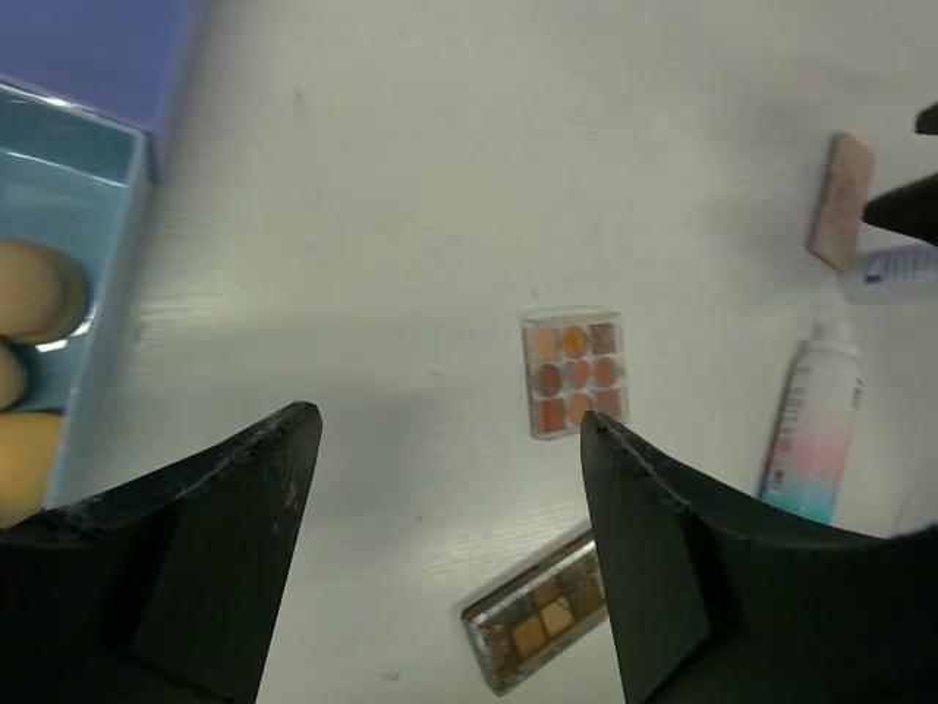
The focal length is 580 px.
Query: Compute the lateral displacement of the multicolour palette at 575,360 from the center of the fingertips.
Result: Just about 6.8 cm to the right.
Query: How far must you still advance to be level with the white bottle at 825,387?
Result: 16.2 cm.
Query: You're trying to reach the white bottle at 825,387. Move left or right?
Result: Right, no doubt.
